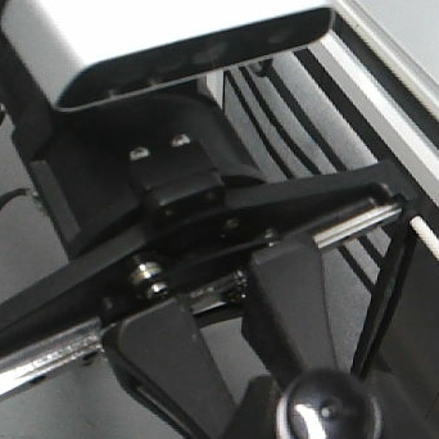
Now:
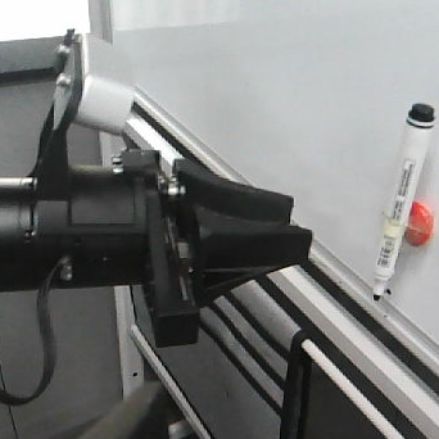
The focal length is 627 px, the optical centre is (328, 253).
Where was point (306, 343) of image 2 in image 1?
[415, 220]
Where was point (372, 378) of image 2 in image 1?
out of view
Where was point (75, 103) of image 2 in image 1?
moved
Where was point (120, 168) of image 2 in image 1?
moved
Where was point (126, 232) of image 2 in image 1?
moved
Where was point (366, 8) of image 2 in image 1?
out of view
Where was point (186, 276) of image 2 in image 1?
moved
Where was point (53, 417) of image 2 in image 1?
hidden
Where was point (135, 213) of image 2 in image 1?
moved
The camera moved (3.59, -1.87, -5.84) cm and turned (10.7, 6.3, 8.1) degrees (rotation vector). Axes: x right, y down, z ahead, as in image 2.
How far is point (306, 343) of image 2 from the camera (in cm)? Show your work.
In image 1: (415, 220)
Lens distortion: small
Corrected for the turn = (415, 220) rotated by (-10.7, -6.3, -8.1) degrees = (349, 330)
Shift in x = 349 - 306 = 43 px
Pixels from centre = 349 - 328 = 21 px
Depth = (focal length × move right - pixels from centre × move ahead) / shift = (627 × 3.59 - 21 × (-5.84)) / 43 = (2250.93 - (-122.64)) / 43 = 2373.57 / 43 = 55.2 cm
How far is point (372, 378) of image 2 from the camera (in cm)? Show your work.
In image 1: out of view, so can't triangulate
Depth by eye ≈ 46.9 cm
